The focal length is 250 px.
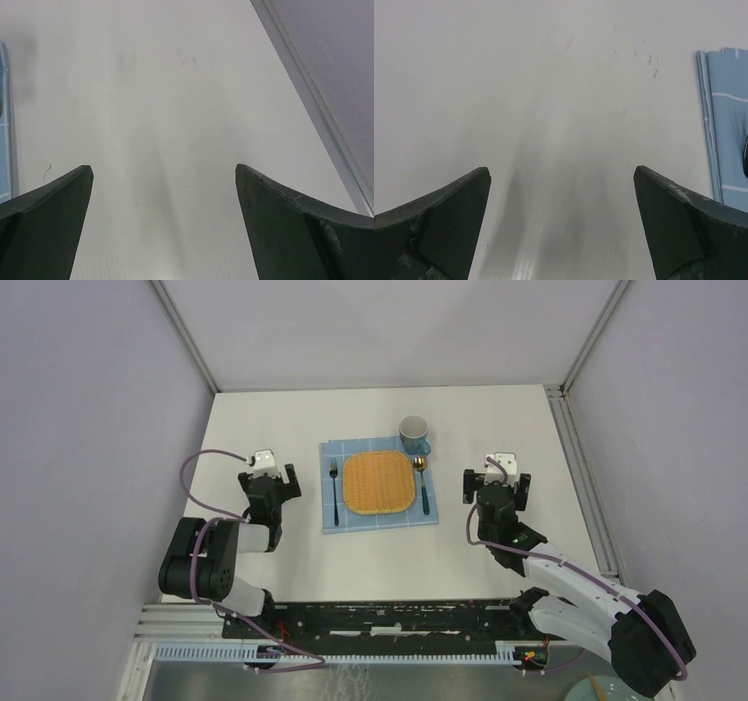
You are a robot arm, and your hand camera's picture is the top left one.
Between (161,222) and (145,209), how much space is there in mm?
23

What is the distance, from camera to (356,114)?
42.9 centimetres

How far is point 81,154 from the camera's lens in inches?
11.10

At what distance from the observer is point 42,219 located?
3.37 inches

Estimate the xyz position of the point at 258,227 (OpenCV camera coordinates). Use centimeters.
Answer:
(3.2, 3.9, 11.5)

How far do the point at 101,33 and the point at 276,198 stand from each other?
36.3 cm

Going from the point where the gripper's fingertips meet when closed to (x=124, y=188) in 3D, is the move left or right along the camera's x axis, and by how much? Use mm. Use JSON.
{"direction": "left", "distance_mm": 55}

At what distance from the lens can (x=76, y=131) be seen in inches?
11.51

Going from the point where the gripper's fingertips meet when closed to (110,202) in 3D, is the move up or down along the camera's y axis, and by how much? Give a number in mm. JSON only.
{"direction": "down", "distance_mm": 50}

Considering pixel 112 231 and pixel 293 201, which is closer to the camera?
pixel 293 201

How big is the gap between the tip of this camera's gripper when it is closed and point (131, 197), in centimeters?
14.2

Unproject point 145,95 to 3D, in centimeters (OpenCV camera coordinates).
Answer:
(-5.7, -6.0, 33.7)

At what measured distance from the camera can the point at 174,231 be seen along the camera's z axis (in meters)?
0.27

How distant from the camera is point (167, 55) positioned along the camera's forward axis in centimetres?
37.7

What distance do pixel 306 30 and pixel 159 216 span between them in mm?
443

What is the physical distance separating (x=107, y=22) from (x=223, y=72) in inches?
7.64

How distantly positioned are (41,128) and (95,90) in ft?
0.27

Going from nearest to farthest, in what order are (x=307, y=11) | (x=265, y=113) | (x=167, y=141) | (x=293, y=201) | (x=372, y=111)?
(x=293, y=201)
(x=167, y=141)
(x=265, y=113)
(x=372, y=111)
(x=307, y=11)

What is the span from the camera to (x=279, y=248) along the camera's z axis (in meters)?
0.10

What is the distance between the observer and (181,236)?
270 millimetres

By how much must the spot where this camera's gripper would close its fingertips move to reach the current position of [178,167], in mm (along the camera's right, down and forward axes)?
(4, 16, 155)

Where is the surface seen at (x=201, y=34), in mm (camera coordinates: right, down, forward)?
(22, -172, 414)

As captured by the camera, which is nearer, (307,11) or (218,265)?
(218,265)

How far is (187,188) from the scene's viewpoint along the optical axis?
0.967 feet

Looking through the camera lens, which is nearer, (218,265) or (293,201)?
(293,201)

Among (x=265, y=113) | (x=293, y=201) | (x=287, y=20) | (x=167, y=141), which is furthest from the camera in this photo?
(x=287, y=20)
